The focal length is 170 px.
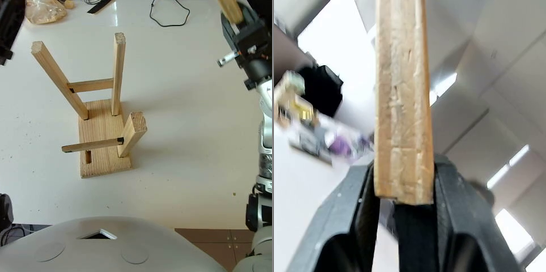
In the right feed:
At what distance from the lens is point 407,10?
3.21 inches

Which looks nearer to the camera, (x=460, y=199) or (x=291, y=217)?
(x=460, y=199)

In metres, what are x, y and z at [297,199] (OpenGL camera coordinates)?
(-0.298, -0.168, -0.443)

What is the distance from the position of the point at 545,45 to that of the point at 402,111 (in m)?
2.26

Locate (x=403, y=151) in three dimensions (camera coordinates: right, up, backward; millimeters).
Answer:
(-3, -6, -70)

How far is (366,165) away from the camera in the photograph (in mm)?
76

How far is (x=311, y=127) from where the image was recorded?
2.930 ft

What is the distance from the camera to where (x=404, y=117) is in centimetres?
7.2

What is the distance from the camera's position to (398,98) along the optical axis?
0.243 ft

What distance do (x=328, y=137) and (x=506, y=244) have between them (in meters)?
0.92

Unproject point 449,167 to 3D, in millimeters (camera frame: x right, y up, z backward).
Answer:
(17, -14, -73)

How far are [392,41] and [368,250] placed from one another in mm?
89

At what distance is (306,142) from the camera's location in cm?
73.6

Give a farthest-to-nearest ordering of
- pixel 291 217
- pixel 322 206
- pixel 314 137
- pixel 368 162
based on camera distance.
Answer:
1. pixel 314 137
2. pixel 291 217
3. pixel 368 162
4. pixel 322 206

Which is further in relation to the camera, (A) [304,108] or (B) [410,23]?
(A) [304,108]

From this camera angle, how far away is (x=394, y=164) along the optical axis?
0.07m

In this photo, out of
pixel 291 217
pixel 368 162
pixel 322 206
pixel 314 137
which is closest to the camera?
pixel 322 206

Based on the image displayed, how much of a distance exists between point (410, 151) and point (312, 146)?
0.80 meters

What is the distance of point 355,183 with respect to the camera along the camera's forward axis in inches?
2.61

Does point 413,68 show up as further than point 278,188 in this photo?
No

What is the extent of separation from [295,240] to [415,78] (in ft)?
1.43

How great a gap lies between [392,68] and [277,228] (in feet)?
1.40

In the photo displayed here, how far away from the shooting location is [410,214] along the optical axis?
0.07 m
